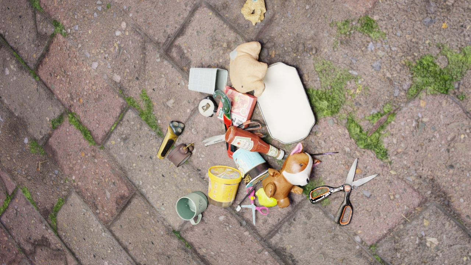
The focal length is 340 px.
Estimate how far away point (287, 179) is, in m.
1.007
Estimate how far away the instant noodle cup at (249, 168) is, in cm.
114.3
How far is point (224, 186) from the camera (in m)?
1.122
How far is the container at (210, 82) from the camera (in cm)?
118.2
